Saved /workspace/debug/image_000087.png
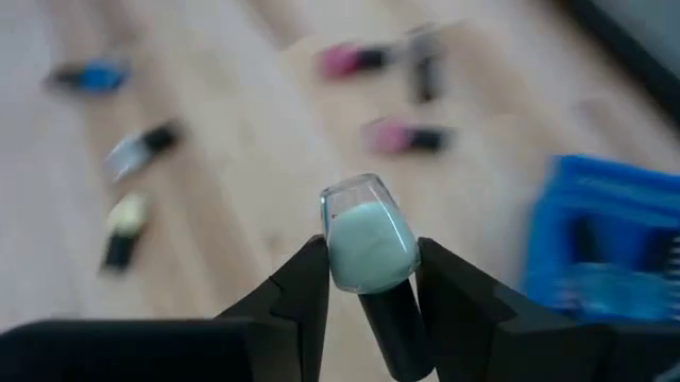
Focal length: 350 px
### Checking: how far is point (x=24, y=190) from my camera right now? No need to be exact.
Around 287 mm.

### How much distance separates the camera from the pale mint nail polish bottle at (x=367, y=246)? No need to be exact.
Around 92 mm.

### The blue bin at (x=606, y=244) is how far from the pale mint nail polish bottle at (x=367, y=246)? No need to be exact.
Around 221 mm.

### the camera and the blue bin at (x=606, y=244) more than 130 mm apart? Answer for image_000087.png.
Yes.

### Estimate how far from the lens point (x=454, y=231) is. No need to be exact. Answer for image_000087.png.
Around 251 mm.

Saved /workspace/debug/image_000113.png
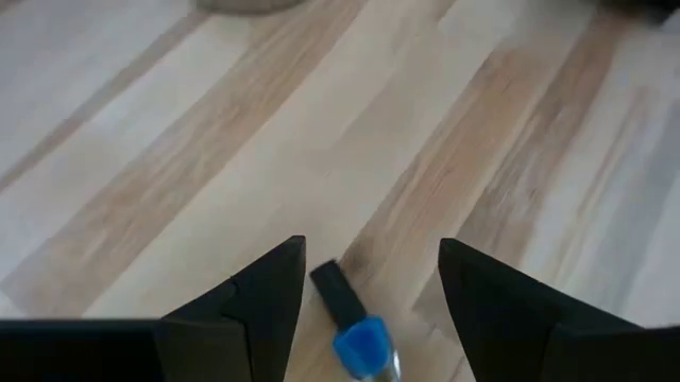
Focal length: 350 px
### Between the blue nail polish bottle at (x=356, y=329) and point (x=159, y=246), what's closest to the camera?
The blue nail polish bottle at (x=356, y=329).

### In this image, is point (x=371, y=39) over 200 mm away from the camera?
Yes.

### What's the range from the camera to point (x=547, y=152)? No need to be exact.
Around 223 mm.

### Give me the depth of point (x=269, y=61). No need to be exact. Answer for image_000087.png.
Around 309 mm.

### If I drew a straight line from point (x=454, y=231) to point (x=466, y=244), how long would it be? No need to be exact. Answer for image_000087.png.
Around 12 mm.

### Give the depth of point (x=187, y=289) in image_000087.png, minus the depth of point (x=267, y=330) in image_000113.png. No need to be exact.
182 mm.

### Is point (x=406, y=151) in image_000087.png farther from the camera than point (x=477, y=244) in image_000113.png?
Yes.

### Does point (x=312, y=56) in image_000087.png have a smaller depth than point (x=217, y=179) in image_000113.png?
No.

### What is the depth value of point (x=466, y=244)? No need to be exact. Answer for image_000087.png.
Around 247 mm.

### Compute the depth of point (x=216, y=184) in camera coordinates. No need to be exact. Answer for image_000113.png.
Around 209 mm.

